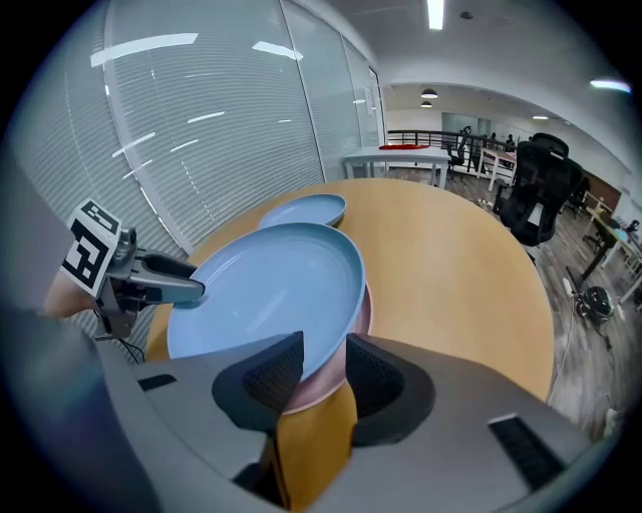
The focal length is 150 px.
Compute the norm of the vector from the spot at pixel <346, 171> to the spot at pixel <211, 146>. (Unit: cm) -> approximately 144.6 centimetres
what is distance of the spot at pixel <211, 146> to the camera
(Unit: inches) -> approximately 19.6 inches
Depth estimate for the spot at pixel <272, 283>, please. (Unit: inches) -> approximately 8.1 inches
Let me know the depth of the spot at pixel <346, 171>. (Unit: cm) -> approximately 161.6 centimetres
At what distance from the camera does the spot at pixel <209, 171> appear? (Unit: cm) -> approximately 53.1 centimetres
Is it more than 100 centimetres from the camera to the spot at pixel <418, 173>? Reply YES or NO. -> YES
